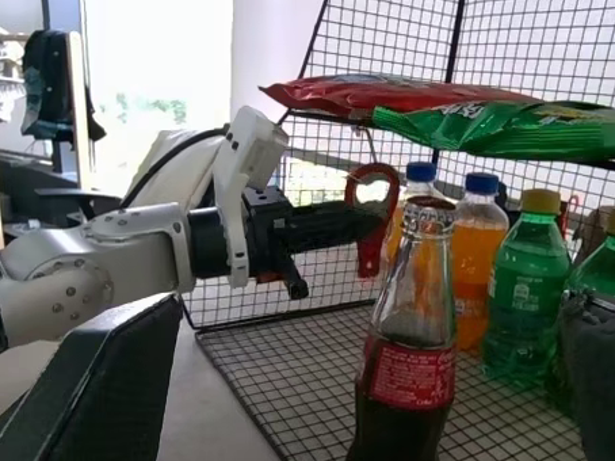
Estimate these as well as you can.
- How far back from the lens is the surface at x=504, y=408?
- 41.2 centimetres
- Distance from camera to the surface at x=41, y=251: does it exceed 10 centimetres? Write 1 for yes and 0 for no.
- 1
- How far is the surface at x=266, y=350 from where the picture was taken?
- 47.5 centimetres
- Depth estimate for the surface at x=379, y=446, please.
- 29.7 centimetres
